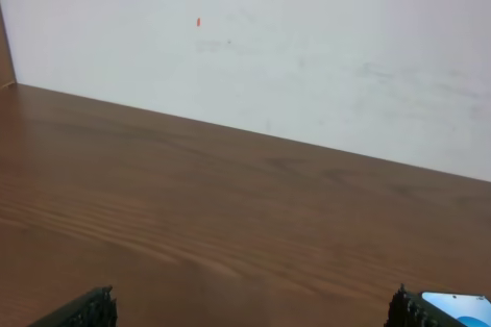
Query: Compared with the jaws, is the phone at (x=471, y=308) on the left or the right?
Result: That's right.
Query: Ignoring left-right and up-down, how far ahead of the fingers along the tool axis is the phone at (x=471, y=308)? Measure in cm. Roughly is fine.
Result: About 17 cm, forward only.
